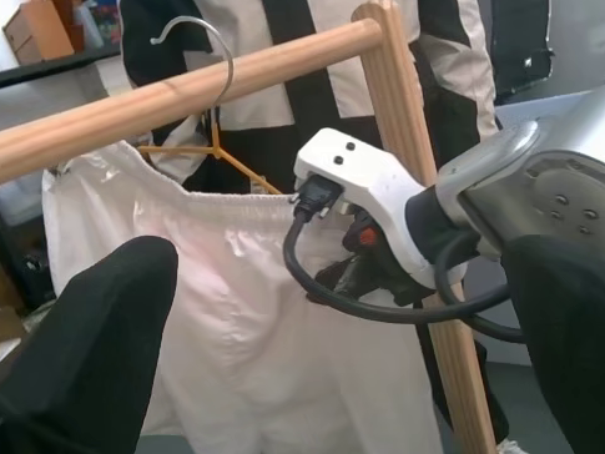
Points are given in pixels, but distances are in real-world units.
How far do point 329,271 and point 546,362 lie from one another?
0.261 meters

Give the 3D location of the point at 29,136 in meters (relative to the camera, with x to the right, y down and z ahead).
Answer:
(-0.164, -0.054, 0.293)

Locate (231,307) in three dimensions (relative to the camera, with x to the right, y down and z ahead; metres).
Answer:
(-0.058, 0.066, 0.405)

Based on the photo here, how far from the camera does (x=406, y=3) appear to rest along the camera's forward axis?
72.0cm

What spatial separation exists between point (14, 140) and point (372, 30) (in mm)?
270

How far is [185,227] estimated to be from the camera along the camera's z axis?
15.63 inches

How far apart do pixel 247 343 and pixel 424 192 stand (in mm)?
211

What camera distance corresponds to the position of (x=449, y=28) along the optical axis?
0.754 m

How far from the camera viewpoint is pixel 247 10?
0.688 metres

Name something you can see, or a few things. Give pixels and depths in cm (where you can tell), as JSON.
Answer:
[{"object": "white shorts", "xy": [240, 328], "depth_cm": 40.9}, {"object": "thin yellowish wire hanger", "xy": [216, 149]}, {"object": "wooden rail", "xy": [90, 121], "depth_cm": 29.3}]

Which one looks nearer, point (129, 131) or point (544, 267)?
point (544, 267)

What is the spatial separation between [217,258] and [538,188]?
0.258 meters

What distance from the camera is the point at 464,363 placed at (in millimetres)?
513

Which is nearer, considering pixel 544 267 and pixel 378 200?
pixel 544 267

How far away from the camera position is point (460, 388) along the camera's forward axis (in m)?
0.528

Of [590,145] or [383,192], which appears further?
[383,192]

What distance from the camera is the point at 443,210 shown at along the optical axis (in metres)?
0.267

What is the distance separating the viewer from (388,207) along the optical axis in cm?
28.1
